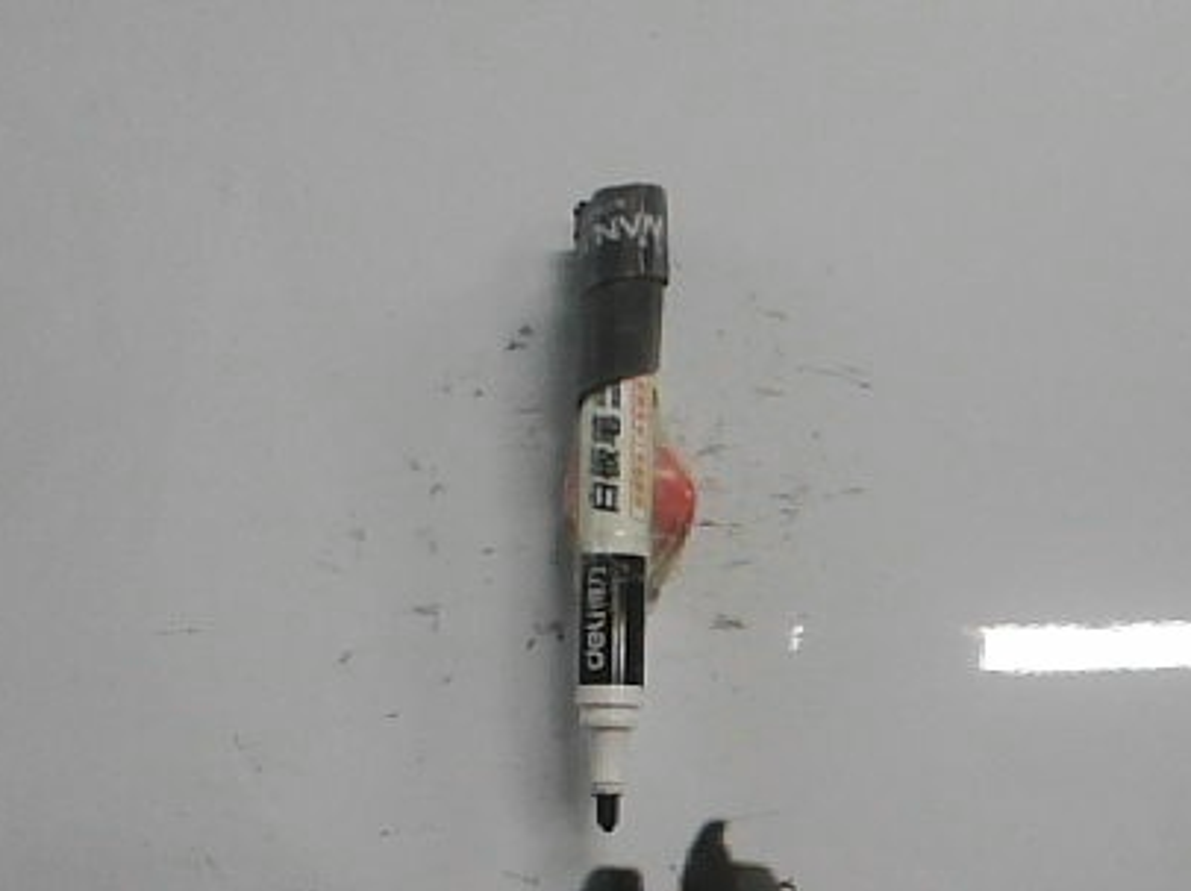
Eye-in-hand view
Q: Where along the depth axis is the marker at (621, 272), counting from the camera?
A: Depth: 12.0 inches.
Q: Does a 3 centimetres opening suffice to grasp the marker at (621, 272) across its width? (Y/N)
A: Y
